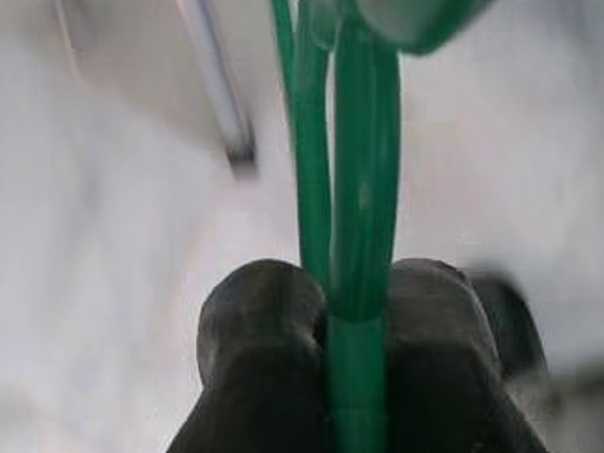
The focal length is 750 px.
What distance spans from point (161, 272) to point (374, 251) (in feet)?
1.881

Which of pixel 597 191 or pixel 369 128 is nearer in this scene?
pixel 369 128

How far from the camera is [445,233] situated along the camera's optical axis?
60.6cm

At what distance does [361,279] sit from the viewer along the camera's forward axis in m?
0.076

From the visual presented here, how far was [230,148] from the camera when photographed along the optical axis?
61.9 cm

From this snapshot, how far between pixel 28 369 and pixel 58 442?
0.231 feet

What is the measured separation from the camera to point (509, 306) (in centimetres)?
59.5

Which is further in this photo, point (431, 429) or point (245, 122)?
point (245, 122)

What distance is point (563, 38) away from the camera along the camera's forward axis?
0.597 meters

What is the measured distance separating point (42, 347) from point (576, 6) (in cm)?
52.3

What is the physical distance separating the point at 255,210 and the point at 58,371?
0.228 m

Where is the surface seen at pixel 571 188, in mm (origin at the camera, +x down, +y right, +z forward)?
(-29, 209, 596)

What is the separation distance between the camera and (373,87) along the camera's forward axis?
71 millimetres

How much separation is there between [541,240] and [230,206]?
249 millimetres

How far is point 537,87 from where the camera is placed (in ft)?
1.964

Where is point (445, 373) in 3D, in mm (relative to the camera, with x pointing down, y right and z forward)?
(14, 13, 69)

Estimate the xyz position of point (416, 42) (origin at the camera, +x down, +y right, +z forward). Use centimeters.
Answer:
(-1.8, 1.1, 7.7)

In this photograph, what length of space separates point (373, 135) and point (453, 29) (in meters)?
0.014

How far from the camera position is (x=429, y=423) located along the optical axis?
64 millimetres

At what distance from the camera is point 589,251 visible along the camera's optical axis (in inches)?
23.43
